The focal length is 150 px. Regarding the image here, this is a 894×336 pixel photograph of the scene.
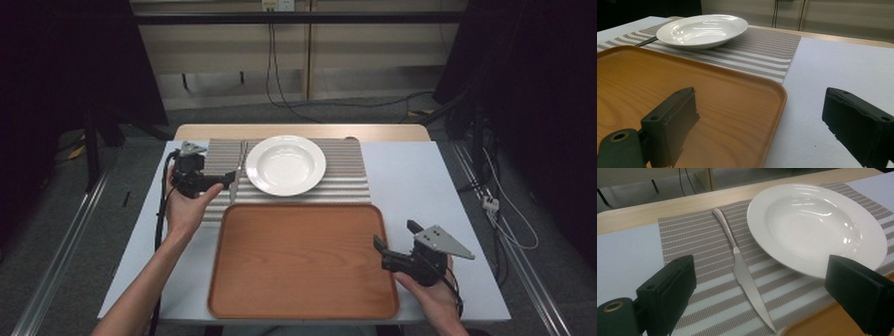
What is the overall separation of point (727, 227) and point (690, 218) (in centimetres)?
7.3

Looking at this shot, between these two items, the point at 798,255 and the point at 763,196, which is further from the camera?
the point at 763,196

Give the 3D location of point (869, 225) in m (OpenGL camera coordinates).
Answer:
(0.199, 0.043, -0.243)

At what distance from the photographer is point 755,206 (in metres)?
0.26

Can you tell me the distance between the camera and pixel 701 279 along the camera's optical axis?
205 mm

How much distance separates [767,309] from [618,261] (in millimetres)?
215

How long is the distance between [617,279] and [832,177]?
54.9 centimetres

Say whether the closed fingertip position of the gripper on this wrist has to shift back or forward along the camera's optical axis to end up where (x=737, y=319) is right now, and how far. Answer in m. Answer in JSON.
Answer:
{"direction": "forward", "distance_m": 0.063}

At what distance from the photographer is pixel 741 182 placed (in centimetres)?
143.5

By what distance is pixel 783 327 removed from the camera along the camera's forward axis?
174mm

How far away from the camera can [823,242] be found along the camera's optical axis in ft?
0.82

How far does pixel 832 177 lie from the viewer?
44.0 cm

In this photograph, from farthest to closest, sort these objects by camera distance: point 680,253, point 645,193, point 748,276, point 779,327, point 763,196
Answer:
point 645,193, point 763,196, point 680,253, point 748,276, point 779,327

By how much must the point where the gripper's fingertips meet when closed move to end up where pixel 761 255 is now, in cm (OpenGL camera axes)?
(1.5, 0.3, -12.2)

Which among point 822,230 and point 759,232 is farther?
point 822,230

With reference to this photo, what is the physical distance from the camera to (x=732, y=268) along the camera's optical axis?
0.22 m

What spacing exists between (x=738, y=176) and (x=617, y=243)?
1462mm

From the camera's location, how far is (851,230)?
0.25 metres

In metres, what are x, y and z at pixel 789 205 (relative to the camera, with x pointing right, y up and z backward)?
(0.083, 0.089, -0.288)

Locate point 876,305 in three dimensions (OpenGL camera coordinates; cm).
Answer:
(5.5, -2.2, -6.3)

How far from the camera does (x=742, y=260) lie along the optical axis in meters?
0.23

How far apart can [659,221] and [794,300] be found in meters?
0.25

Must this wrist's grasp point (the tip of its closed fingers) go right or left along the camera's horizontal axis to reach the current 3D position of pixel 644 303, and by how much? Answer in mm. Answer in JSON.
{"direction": "left", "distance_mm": 49}

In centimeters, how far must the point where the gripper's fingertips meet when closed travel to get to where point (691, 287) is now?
5.0

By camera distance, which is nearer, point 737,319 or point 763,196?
point 737,319

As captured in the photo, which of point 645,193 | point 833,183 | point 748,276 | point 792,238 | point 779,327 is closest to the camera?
point 779,327

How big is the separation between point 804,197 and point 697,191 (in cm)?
131.7
